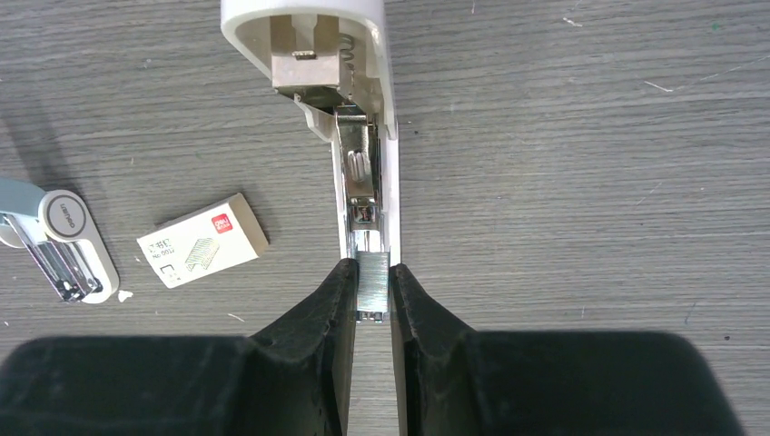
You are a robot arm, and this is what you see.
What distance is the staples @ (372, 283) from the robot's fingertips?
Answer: 0.5 cm
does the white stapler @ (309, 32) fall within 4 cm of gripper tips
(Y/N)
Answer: N
